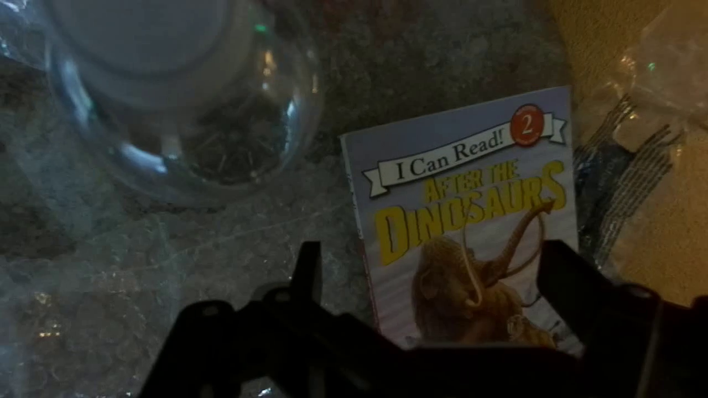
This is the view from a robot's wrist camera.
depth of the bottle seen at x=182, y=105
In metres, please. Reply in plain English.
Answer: The estimated depth of the bottle seen at x=182, y=105 from the camera is 0.066 metres.
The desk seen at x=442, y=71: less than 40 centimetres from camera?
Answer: Yes.
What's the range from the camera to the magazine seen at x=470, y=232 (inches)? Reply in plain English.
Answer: The camera sees the magazine seen at x=470, y=232 at a depth of 9.9 inches.
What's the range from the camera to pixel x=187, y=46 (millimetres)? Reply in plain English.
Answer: Looking through the camera, pixel x=187, y=46 is about 60 millimetres away.
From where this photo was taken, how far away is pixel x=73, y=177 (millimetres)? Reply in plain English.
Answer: From where the picture was taken, pixel x=73, y=177 is about 225 millimetres away.
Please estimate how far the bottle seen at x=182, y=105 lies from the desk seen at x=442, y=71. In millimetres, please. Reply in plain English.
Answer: A straight line from the bottle seen at x=182, y=105 to the desk seen at x=442, y=71 would be 235 millimetres long.
